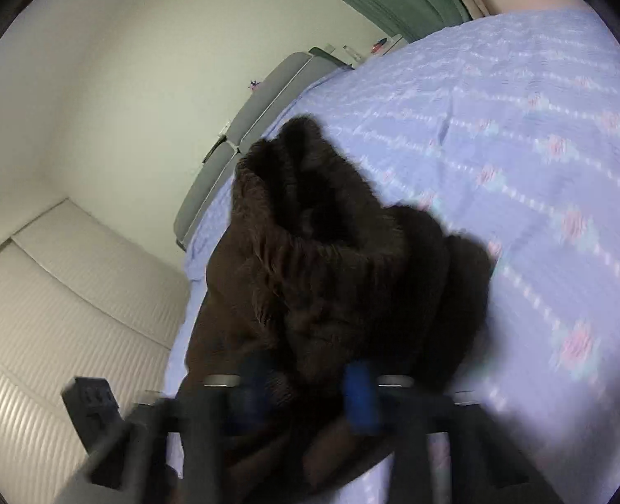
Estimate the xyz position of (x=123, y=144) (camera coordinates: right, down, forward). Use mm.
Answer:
(-1708, -1016, 1715)

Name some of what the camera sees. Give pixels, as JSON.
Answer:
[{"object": "pants", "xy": [316, 249]}, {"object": "white wardrobe", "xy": [56, 290]}, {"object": "bed cover", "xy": [531, 145]}]

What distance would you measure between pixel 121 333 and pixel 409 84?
6.869ft

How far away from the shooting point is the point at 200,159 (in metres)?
1.91

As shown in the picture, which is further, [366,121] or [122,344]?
[122,344]

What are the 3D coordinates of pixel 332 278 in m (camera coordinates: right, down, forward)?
(0.009, 0.010, 0.093)

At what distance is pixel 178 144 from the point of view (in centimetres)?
181.7

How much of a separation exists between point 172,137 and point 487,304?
2.33 metres

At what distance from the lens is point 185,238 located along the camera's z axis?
75.42 inches

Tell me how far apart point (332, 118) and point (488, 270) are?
0.75 meters

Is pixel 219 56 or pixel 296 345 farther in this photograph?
pixel 219 56

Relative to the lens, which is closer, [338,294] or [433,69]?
[338,294]

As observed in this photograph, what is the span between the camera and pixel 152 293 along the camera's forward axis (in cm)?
191.3

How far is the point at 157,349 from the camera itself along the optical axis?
5.078ft

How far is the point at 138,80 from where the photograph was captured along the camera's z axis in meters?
1.46

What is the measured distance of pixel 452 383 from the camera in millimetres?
116

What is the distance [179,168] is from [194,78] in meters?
0.81

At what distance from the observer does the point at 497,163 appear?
15.3 centimetres
